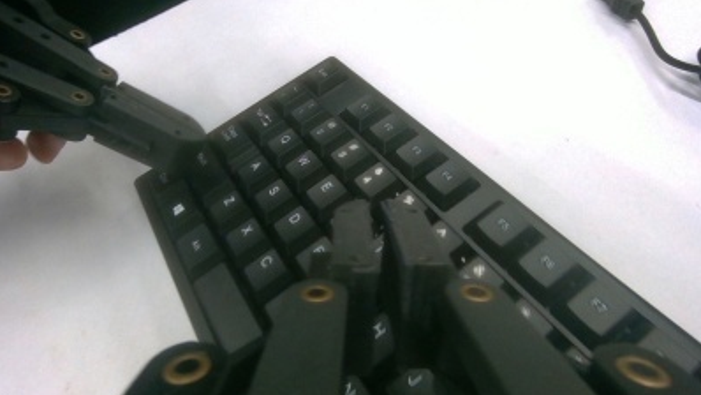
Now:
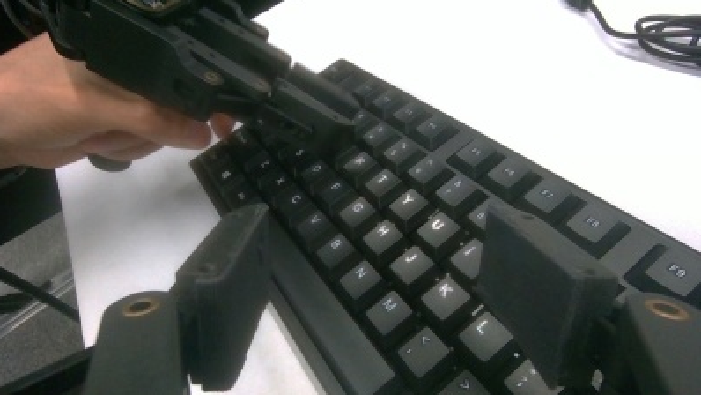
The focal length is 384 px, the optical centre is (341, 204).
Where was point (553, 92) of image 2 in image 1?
[592, 131]
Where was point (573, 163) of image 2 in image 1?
[616, 237]
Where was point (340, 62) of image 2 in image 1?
[330, 60]
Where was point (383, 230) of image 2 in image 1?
[379, 329]
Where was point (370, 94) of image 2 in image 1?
[368, 115]
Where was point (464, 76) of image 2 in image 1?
[481, 95]
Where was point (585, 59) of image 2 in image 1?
[631, 89]
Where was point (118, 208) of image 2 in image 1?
[44, 230]
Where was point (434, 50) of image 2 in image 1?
[445, 53]
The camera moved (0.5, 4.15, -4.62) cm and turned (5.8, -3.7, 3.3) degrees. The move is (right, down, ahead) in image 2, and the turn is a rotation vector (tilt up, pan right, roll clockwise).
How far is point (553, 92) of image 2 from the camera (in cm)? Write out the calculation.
Same point in image 1: (592, 131)
Lens distortion: small
Without the rotation = (592, 131) rotated by (-5.8, 3.7, -3.3) degrees = (621, 153)
Parallax in x = 621 - 553 = 68 px
Pixels from centre = 621 - 341 = 280 px
Depth = (focal length × move right - pixels from centre × move ahead) / parallax = (384 × 0.5 - 280 × (-4.62)) / 68 = (192 - (-1293.6)) / 68 = 1485.6 / 68 = 21.8 cm
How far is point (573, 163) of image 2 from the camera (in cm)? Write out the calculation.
Same point in image 1: (616, 237)
Lens distortion: small
Without the rotation = (616, 237) rotated by (-5.8, 3.7, -3.3) degrees = (662, 262)
Parallax in y = 262 - 163 = 99 px
Pixels from centre = 262 - 204 = 58 px
Depth = (focal length × move down - pixels from centre × move ahead) / parallax = (384 × 4.15 - 58 × (-4.62)) / 99 = (1593.6 - (-267.96)) / 99 = 1861.56 / 99 = 18.8 cm
